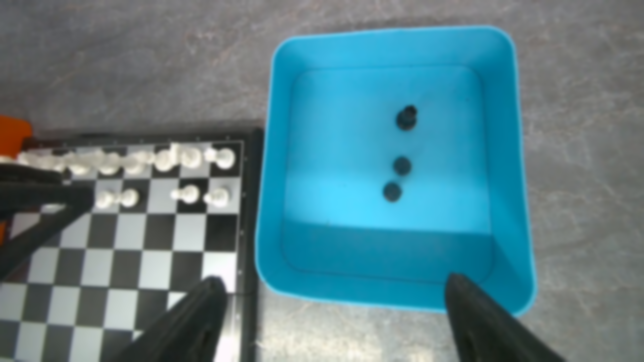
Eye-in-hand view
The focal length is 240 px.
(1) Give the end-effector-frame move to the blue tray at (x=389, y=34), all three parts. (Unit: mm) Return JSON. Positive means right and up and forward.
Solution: {"right_mm": 46, "up_mm": 77, "forward_mm": 142}
